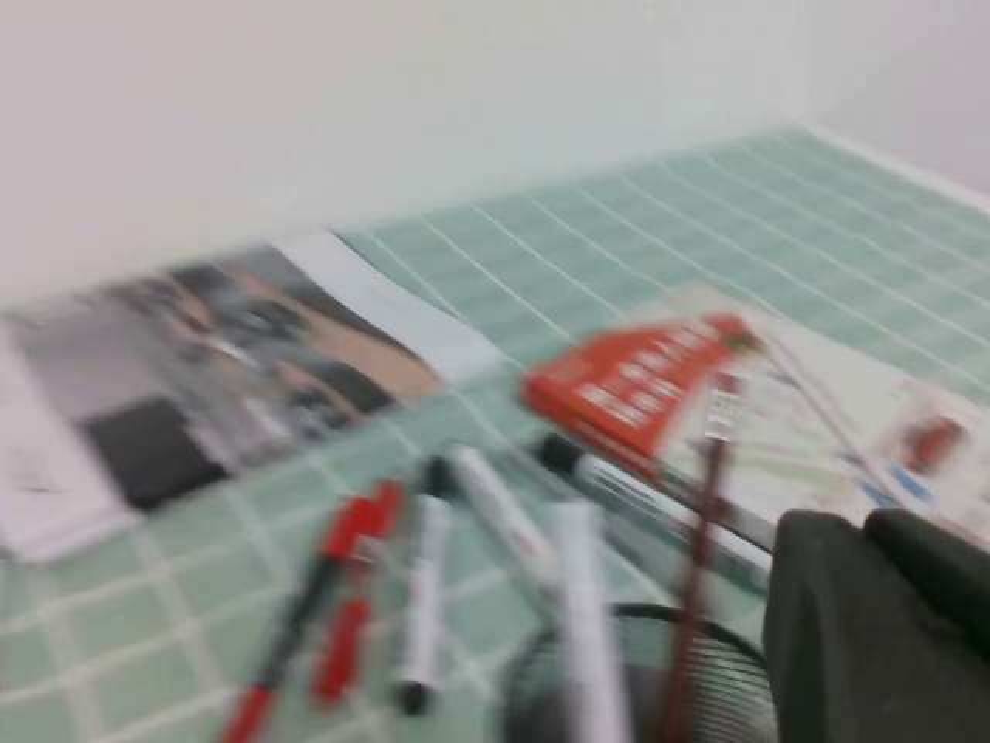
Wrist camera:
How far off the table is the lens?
It's 32.7 cm up.
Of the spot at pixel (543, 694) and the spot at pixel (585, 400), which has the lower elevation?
It's the spot at pixel (585, 400).
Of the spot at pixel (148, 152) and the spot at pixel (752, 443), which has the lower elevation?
It's the spot at pixel (752, 443).
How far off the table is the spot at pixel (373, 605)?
It's 0.0 cm up.
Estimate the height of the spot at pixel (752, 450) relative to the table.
It's 1.8 cm up.
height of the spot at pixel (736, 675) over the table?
It's 7.9 cm up.
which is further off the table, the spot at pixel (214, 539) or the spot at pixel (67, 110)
The spot at pixel (67, 110) is higher.
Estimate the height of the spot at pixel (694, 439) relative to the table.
It's 1.7 cm up.
